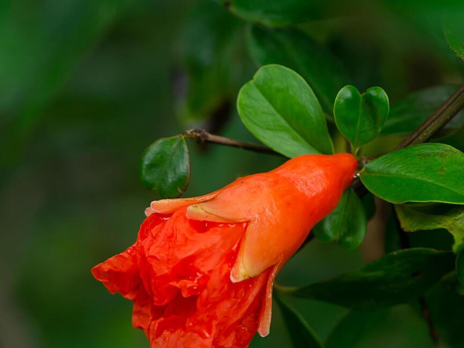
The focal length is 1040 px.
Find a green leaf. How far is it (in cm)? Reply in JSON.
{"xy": [382, 280], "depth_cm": 19.4}
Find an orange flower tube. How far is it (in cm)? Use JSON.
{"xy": [222, 256], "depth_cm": 17.8}
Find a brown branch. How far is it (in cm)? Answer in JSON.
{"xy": [226, 141], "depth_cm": 19.6}
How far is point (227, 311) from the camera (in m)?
0.18
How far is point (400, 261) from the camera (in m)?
0.19
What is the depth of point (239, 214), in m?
0.18
